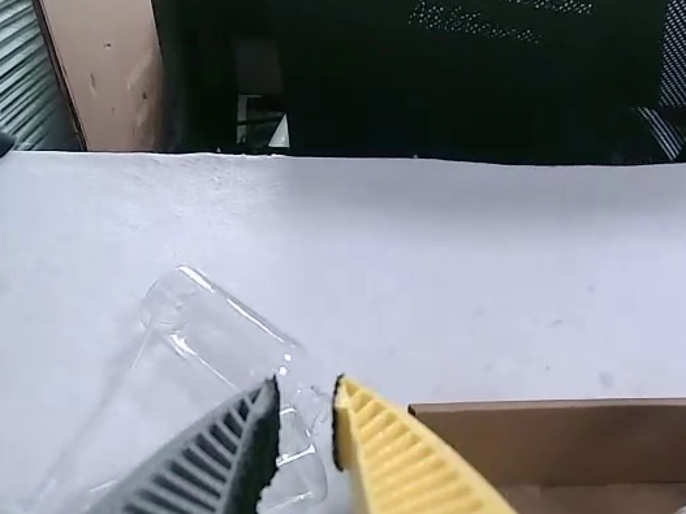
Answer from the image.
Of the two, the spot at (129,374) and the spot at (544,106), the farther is the spot at (544,106).
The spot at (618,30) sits 47 centimeters from the camera.
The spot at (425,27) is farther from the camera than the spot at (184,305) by 16 centimeters.
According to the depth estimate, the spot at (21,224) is 38 centimeters from the camera.
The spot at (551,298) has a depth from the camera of 34 centimeters.
